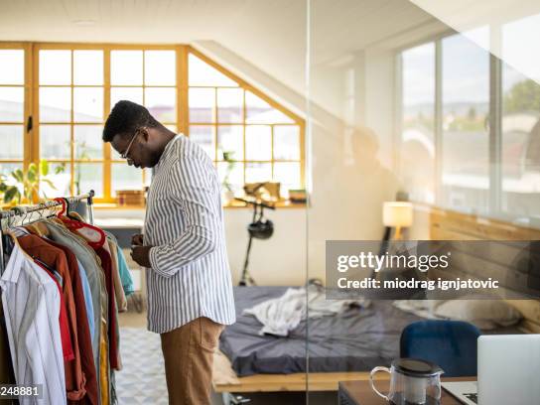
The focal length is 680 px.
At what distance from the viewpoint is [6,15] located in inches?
213

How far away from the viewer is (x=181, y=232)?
7.70 ft

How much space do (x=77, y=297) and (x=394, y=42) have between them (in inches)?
56.6

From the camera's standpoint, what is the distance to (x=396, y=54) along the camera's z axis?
252 cm

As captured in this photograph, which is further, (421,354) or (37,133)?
(37,133)

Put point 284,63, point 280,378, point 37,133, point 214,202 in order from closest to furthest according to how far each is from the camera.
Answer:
point 214,202 < point 280,378 < point 284,63 < point 37,133

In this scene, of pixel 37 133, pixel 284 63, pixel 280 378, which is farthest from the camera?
pixel 37 133

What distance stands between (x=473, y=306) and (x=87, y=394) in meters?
1.38

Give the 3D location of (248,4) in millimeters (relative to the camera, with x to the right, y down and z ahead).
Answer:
(-162, -1502, 5172)

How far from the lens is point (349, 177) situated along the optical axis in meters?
2.55

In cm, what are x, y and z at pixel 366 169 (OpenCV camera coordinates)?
(36, -12, 255)

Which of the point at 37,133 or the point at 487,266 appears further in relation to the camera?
the point at 37,133

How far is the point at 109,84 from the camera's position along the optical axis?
264 inches

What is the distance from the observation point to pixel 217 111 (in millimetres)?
6958

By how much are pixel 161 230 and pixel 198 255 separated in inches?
7.7

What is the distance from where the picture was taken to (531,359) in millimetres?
1637

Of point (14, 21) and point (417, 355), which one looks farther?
point (14, 21)

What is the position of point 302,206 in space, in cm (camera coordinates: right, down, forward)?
(32, 4, 675)

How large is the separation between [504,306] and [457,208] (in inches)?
15.3

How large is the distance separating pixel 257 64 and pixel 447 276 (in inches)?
169

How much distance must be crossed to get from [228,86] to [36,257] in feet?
16.7

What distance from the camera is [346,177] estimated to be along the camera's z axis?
255 centimetres

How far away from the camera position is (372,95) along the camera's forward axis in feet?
8.30
